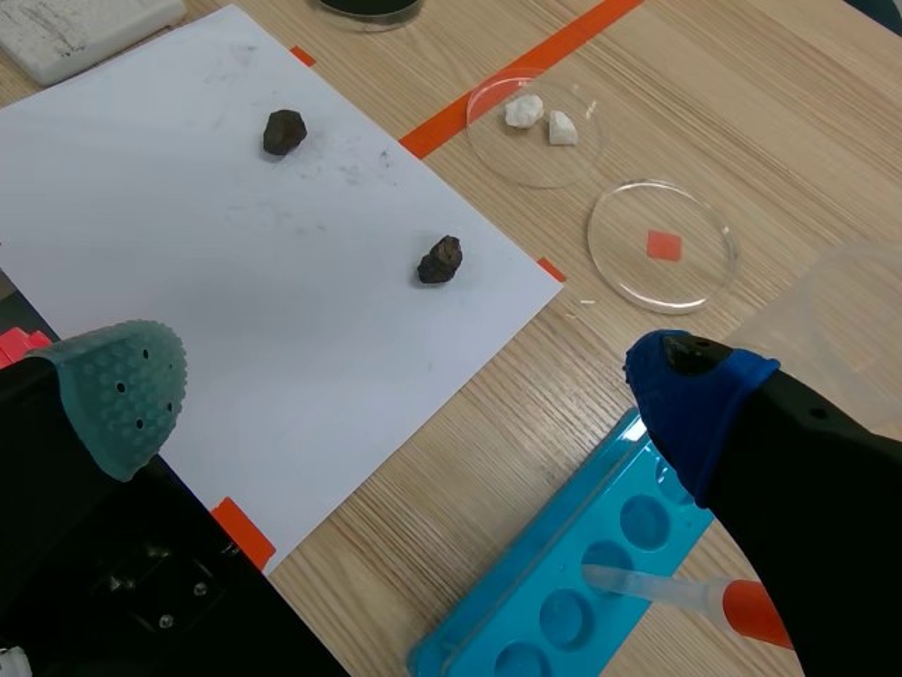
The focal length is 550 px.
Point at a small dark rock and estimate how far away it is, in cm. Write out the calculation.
Pixel: (440, 264)
Edge pixels: (423, 282), (460, 245)
Span in the image = sqrt((460 - 423)^2 + (282 - 245)^2) = 52 px
Actual span: about 2.8 cm
Distance from the camera = focal length * actual span / span in the image = 550 * 2.8 / 52 = 29.6 cm
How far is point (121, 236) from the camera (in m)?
0.297
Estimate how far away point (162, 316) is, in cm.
28.3
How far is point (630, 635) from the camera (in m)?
0.256
